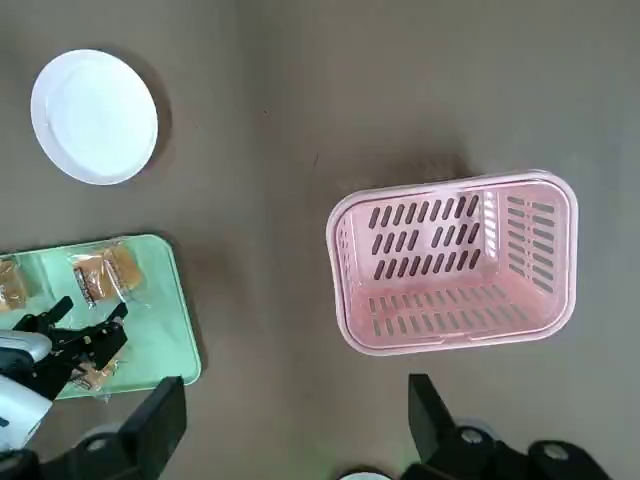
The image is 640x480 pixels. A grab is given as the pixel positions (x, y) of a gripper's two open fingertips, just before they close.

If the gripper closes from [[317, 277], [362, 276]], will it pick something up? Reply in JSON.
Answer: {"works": true}

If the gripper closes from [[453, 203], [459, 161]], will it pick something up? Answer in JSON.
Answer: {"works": true}

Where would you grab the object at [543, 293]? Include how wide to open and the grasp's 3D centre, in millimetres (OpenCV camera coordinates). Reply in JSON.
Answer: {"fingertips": [[428, 173], [429, 199]], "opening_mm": 30, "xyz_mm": [126, -65, 454]}

